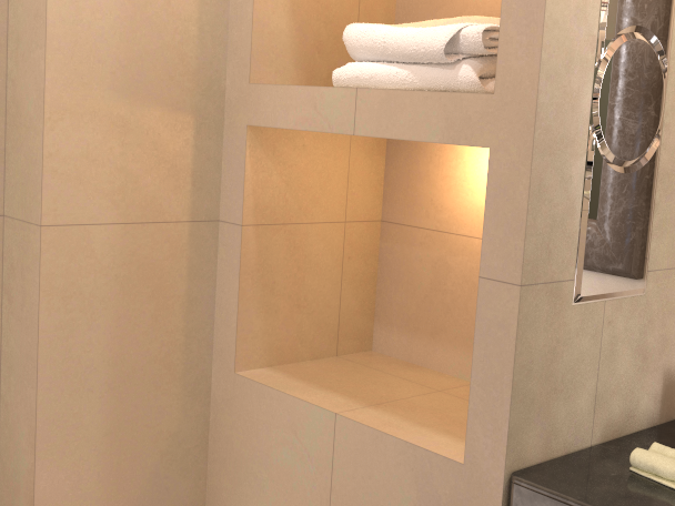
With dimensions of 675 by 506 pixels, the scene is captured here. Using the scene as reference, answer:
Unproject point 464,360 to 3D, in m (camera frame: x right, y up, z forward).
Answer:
(0.26, -0.22, 2.00)

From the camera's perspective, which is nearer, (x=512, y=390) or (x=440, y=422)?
(x=512, y=390)

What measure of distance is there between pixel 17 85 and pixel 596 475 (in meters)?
1.19

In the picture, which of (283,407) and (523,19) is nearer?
(523,19)

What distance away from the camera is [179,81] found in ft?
6.13

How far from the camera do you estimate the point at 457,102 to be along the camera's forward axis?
1.49 metres

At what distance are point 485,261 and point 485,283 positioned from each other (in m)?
0.03

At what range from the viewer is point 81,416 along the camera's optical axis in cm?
184

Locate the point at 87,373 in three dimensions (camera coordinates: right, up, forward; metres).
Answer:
(-0.46, -0.22, 1.83)

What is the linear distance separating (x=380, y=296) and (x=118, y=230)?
2.05ft

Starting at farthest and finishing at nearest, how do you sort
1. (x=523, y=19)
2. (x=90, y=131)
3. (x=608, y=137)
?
(x=90, y=131) > (x=608, y=137) > (x=523, y=19)

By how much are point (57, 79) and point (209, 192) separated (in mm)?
376

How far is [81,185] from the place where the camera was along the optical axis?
5.81 ft

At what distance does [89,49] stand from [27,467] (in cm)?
76

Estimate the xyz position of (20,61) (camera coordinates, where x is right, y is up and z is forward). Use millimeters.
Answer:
(-558, 338, 1763)

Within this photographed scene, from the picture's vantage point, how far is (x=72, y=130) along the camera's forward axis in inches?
68.6

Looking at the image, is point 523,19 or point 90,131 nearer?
point 523,19

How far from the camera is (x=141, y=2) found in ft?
5.88

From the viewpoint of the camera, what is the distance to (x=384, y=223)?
2.16m

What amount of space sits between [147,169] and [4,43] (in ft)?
1.09

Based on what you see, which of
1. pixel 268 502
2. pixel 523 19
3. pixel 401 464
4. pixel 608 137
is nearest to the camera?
pixel 523 19

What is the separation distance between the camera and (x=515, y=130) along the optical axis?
1409 millimetres

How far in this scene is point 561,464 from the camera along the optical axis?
4.93 ft
